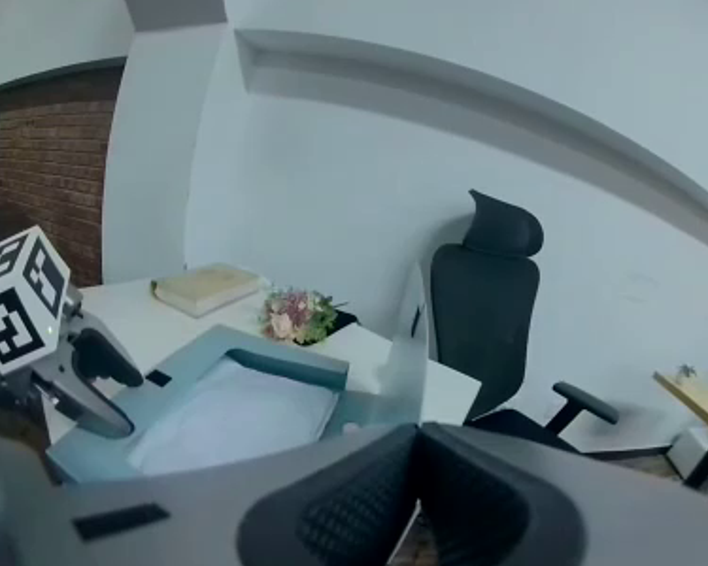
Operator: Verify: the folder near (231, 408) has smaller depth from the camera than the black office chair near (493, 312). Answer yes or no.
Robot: yes
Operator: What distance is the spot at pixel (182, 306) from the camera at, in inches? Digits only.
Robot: 23.6
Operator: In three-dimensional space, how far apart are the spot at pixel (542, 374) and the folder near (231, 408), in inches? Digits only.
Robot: 47.2
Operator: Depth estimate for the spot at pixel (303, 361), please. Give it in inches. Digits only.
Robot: 17.7
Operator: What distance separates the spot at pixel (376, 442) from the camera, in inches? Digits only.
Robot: 3.5
